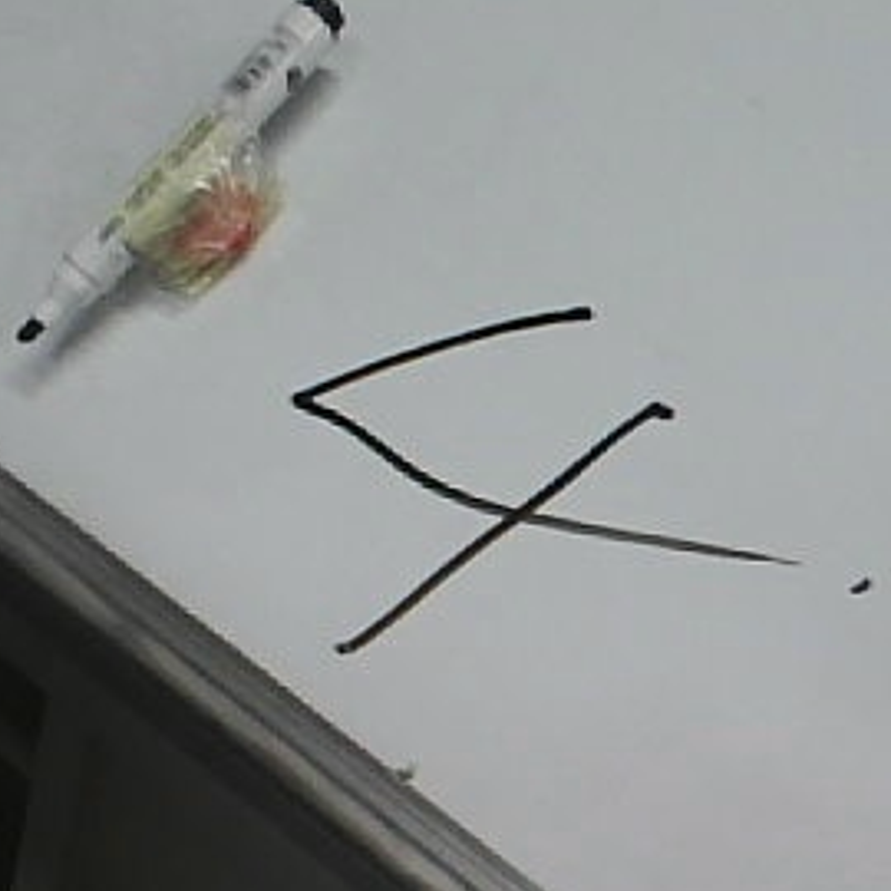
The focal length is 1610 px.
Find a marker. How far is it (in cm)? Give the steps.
Position in the image: (288, 54)
Opposite edges: (27, 342), (334, 2)
Size in pixels = sqrt((334 - 27)^2 + (342 - 2)^2) = 458 px
Actual size: about 13.0 cm
Distance = focal length * actual size / size in pixels = 1610 * 13.0 / 458 = 45.7 cm
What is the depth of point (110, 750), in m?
0.513
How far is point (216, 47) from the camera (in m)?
0.491
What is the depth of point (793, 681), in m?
0.378
